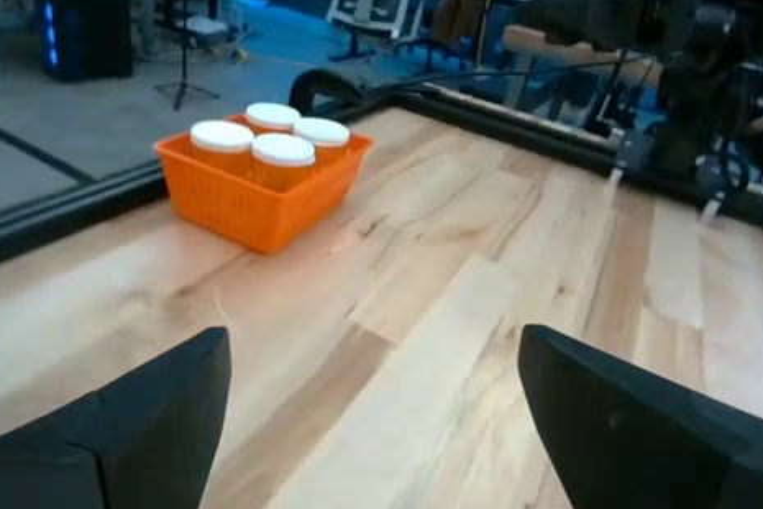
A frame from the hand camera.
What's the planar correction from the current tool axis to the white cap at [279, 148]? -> To center the white cap at [279, 148] on the tool axis, the gripper moves 4.8 cm to the left and 0.1 cm up.
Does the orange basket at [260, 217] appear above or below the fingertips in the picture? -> In the picture, the orange basket at [260, 217] is above the fingertips.
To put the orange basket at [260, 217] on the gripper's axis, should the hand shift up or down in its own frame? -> For pointing at the orange basket at [260, 217], the required vertical shift in the gripper's frame is down.
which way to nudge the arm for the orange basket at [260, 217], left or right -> The side of the gripper that the orange basket is on is the left.
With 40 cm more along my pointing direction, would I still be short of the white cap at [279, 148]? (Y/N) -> N
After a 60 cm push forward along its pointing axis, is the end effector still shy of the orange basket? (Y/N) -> N
